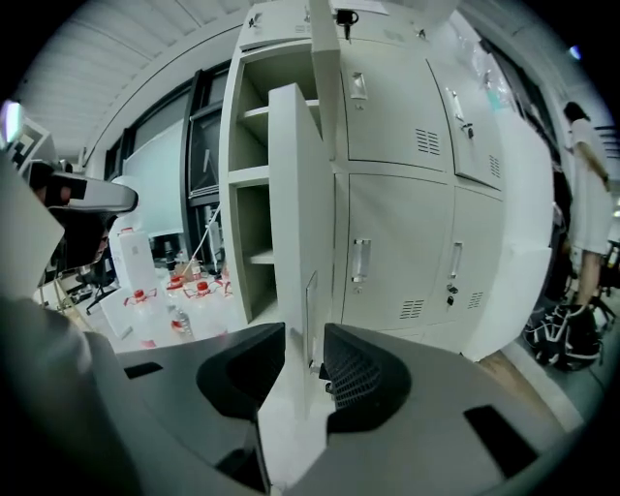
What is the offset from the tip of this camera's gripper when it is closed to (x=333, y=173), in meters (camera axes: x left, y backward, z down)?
(-0.066, -0.190, -0.224)

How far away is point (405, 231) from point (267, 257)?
0.370m

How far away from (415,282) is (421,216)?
0.564ft

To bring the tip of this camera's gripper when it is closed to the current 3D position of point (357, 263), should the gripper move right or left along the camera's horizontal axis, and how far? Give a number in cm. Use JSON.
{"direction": "right", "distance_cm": 13.0}

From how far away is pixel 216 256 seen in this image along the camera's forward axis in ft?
4.765

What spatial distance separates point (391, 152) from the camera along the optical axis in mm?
267

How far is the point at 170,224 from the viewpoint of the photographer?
121.6cm

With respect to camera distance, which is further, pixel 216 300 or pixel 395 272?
pixel 216 300

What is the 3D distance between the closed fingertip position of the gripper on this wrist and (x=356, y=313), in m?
0.328

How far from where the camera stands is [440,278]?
323mm

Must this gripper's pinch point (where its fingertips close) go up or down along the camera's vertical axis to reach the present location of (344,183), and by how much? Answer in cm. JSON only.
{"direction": "up", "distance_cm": 20.2}

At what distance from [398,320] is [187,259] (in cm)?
161.5

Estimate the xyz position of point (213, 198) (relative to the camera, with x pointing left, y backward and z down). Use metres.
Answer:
(0.758, -1.041, -0.440)

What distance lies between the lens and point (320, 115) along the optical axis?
25.9cm

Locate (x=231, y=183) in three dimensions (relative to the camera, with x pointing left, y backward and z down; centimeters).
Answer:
(18.8, -32.2, -17.0)

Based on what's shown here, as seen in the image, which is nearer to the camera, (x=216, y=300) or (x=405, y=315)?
(x=405, y=315)

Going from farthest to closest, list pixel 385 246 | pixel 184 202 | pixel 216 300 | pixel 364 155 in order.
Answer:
1. pixel 184 202
2. pixel 216 300
3. pixel 385 246
4. pixel 364 155

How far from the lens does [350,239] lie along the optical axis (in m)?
0.328

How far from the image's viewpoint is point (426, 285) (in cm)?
33.4

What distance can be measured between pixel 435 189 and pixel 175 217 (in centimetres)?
190.0

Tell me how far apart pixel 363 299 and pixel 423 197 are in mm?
298

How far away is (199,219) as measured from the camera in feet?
3.937

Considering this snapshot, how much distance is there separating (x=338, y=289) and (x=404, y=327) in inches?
10.33

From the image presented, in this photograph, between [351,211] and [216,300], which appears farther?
[216,300]

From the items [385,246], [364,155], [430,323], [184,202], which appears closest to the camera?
[364,155]

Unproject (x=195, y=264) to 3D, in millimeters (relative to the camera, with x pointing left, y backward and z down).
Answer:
(858, -971, 100)

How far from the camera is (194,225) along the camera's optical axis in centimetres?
115.3
